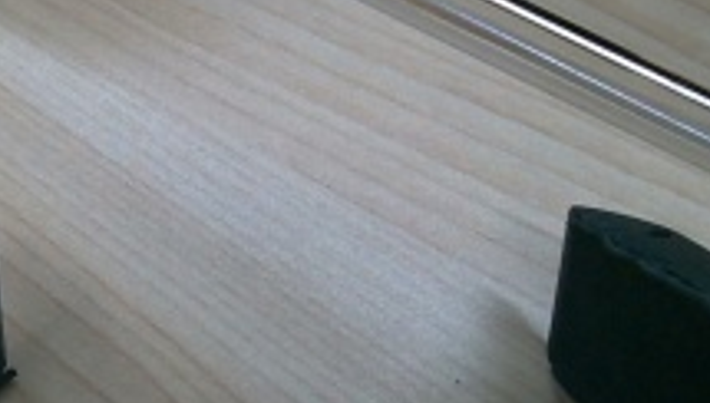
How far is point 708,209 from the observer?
0.413 ft

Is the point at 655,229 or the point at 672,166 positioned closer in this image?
the point at 655,229

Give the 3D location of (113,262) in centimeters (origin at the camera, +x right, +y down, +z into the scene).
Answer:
(-3.6, 0.9, 10.4)

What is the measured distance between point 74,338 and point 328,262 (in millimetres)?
39

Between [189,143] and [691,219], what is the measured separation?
80mm

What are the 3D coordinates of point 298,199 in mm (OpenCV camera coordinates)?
(-9, 0, 115)

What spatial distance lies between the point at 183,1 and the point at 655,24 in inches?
3.44

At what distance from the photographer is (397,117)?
12.5cm

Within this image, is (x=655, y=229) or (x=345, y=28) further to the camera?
(x=345, y=28)

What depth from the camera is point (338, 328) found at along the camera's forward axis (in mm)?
105

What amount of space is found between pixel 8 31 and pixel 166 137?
38 mm

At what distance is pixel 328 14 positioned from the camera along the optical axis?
0.134 m

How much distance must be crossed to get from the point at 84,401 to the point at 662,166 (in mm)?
99

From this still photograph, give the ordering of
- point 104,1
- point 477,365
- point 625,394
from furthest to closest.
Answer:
point 104,1, point 477,365, point 625,394

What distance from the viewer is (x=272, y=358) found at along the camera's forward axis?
3.99 inches

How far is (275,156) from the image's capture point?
118 millimetres

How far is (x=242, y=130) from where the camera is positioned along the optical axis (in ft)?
0.390

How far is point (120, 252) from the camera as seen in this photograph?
10.5 centimetres

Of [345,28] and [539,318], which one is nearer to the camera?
[539,318]

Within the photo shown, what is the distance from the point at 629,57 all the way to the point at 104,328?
0.317ft

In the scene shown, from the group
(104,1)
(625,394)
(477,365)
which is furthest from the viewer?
(104,1)

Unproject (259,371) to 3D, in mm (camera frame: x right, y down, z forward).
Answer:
(-14, 24, 100)

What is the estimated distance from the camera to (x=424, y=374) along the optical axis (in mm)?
104
